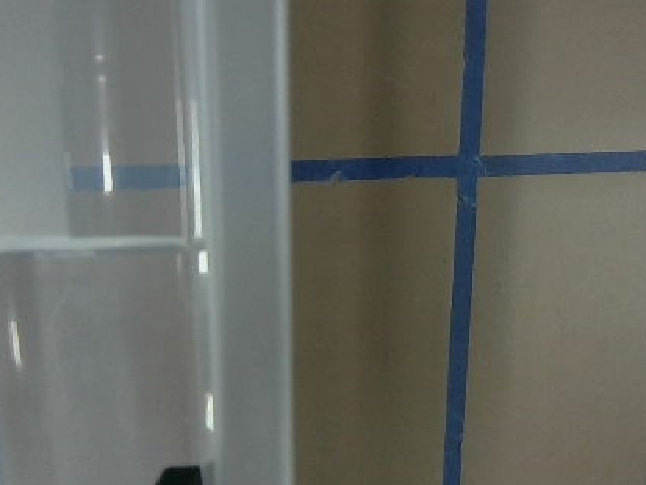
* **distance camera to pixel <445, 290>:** 0.349 m
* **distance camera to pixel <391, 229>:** 0.335 m
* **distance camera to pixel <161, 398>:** 0.341 m
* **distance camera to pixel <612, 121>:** 0.336 m
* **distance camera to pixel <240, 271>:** 0.329 m
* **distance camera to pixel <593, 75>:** 0.328 m
